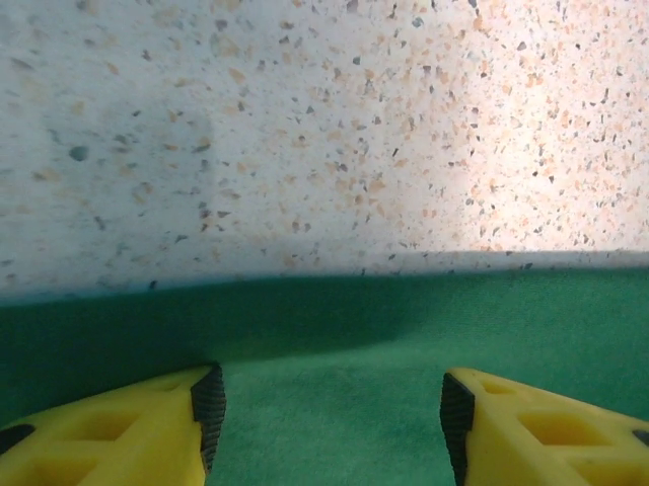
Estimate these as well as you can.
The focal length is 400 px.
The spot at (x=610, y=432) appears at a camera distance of 6.1 centimeters.
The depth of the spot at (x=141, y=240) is 8.6 centimeters.
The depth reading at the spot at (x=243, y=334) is 9.9 centimeters.
